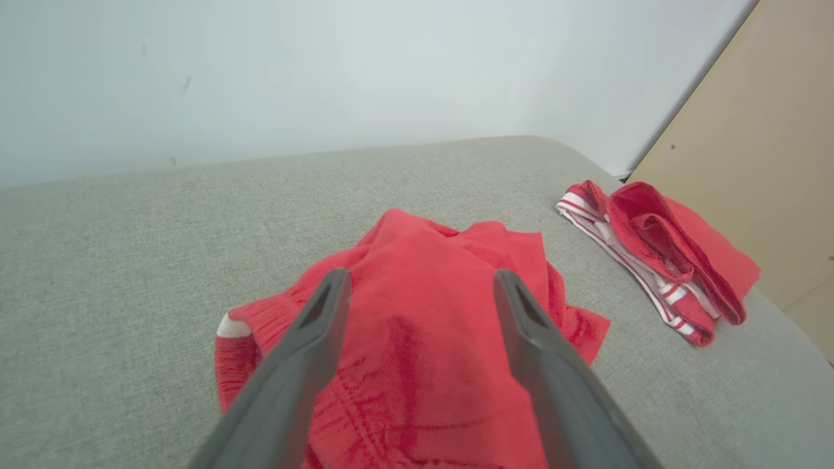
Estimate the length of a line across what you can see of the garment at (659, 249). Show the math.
Physical size ≈ 18.2 cm
Edges: (580, 183), (743, 320)
Size in the image = √((743 − 580)² + (320 − 183)²) = 213 px
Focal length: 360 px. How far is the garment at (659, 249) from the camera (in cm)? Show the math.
Depth = focal length × physical size ÷ size in the image = 360 × 18.2 ÷ 213 = 30.8 cm
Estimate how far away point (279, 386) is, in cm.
6.8
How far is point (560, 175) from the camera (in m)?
0.44
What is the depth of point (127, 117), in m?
0.36
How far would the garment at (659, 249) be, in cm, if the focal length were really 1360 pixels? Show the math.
Depth = focal length × physical size ÷ size in the image = 1360 × 18.2 ÷ 213 = 116.2 cm
